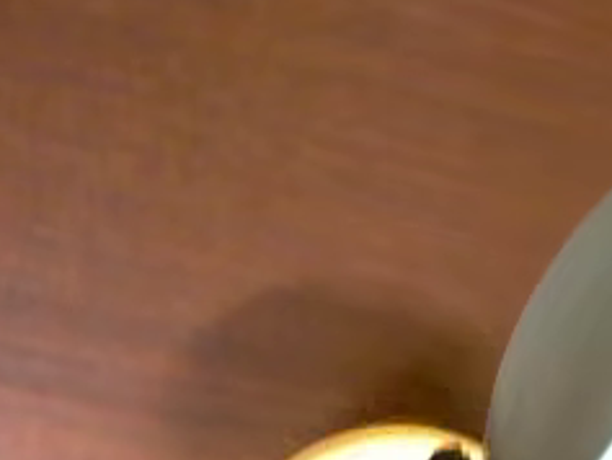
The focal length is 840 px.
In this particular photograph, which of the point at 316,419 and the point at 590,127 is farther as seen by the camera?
the point at 316,419

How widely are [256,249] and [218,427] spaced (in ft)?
0.226

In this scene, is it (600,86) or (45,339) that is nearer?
(600,86)

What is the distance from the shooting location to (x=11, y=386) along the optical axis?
34.1 centimetres

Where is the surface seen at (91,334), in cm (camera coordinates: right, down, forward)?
(-7.6, 3.8, 33.6)

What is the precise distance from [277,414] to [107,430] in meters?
0.063

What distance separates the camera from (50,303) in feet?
1.106

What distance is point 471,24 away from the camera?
311 mm

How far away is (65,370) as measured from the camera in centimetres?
33.9

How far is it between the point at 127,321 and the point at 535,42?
18.5 centimetres

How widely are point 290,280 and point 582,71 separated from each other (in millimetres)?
137

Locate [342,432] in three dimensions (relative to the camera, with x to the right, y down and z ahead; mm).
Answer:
(15, 77, 329)

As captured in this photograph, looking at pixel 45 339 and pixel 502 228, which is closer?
pixel 502 228

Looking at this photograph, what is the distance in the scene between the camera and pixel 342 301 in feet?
1.066

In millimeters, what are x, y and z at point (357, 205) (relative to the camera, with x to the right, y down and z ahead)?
(20, -9, 321)

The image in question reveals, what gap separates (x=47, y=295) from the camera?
0.337 meters

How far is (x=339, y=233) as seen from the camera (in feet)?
1.059

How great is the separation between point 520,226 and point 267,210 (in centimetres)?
9.6

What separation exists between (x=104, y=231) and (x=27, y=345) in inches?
1.99

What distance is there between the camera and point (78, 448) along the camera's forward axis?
0.341 metres

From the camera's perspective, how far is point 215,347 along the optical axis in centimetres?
33.2
